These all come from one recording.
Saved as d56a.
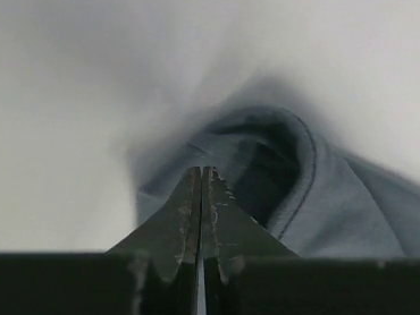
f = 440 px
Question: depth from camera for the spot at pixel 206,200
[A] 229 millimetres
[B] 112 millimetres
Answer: B

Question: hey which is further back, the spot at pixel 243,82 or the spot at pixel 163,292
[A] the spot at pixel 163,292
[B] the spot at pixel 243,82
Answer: B

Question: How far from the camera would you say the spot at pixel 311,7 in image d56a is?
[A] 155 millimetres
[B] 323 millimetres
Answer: A

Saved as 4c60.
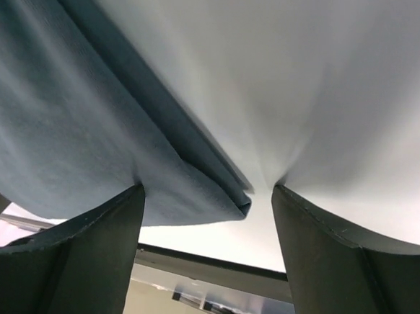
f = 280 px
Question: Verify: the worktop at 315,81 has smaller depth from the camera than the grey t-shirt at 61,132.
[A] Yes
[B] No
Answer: A

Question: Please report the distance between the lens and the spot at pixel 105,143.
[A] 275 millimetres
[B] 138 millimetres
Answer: B

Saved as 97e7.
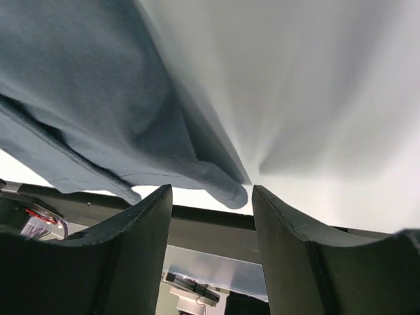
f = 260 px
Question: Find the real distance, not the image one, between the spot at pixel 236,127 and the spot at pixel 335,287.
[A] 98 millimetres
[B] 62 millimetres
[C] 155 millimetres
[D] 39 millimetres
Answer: A

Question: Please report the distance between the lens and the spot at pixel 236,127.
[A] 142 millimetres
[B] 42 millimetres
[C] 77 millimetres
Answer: A

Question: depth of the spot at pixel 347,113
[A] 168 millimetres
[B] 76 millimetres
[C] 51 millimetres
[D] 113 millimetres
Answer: D

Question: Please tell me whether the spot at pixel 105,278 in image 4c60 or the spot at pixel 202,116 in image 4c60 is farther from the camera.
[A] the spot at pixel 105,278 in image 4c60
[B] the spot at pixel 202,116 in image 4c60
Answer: B

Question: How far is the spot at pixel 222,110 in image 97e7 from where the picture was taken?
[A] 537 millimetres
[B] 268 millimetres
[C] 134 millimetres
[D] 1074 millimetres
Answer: C

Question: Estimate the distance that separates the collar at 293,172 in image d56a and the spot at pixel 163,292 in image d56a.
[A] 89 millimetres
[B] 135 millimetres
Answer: B

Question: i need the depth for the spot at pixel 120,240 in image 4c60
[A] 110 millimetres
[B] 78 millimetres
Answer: A

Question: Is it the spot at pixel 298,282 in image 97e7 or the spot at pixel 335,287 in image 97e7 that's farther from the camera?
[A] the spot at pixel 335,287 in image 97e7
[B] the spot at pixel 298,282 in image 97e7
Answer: B

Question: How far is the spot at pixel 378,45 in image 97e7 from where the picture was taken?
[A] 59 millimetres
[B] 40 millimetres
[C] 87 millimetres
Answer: C

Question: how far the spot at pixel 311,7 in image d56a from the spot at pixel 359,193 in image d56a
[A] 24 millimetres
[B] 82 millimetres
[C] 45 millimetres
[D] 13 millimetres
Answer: B

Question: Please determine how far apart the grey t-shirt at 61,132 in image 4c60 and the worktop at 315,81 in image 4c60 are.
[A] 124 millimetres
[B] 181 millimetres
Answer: A

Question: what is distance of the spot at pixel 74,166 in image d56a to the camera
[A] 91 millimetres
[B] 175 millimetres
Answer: B

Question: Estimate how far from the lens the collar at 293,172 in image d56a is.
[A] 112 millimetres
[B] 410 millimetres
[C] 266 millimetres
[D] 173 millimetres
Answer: D

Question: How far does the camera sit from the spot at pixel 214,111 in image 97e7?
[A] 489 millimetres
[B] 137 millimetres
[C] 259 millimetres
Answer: B

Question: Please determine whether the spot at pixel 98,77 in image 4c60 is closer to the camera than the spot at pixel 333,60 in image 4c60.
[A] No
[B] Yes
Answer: A

